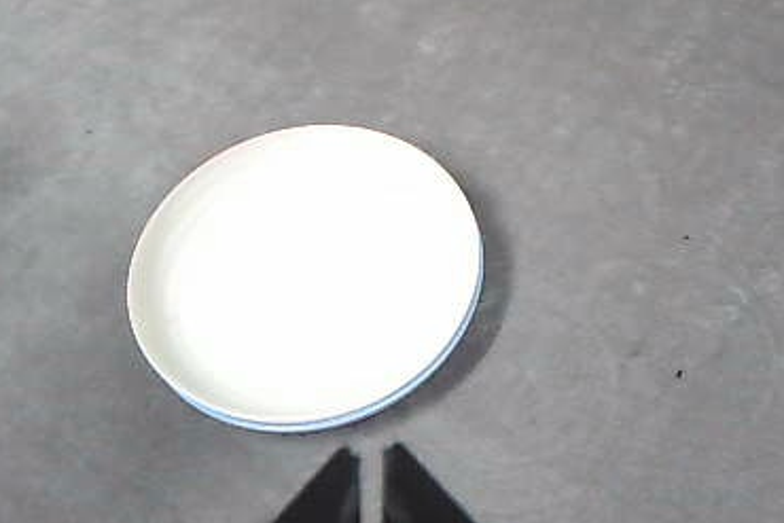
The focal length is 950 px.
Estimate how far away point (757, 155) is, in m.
0.556
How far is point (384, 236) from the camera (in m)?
0.560
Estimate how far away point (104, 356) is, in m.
0.565
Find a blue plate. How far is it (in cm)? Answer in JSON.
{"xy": [456, 325], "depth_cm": 51.2}
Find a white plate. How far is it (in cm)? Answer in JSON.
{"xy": [304, 269], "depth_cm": 56.0}
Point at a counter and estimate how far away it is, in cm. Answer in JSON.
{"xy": [729, 166], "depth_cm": 55.6}
